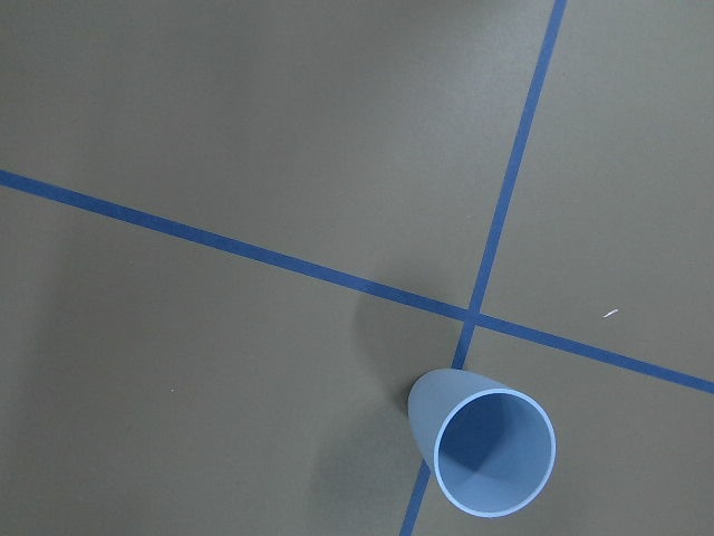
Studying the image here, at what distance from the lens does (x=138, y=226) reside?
0.37 metres

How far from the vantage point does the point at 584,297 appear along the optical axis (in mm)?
433

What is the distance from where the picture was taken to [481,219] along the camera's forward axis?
0.41 m

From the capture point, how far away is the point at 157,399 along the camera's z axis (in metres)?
0.37

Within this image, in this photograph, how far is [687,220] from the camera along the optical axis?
1.467 feet

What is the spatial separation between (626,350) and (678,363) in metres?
0.06

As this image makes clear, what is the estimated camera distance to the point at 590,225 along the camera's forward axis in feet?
1.41

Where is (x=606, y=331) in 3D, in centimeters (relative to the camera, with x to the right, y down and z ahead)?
(21.0, 5.1, 43.8)

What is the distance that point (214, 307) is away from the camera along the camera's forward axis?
0.38m

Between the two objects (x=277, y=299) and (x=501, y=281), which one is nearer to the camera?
(x=277, y=299)

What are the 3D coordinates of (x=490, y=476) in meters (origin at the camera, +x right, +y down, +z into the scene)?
(0.091, 0.140, 0.355)

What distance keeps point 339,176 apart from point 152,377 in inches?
7.87

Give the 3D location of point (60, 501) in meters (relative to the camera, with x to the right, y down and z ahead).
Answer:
(-0.210, 0.163, 0.366)

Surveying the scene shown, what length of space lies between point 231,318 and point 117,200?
114mm

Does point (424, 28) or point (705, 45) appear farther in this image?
point (705, 45)

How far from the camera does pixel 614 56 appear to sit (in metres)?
0.43

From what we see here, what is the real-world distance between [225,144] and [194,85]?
46mm

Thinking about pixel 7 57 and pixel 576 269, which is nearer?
pixel 7 57

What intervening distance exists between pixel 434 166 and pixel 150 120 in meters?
0.21

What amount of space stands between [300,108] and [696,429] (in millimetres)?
439

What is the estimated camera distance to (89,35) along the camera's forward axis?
1.160 ft
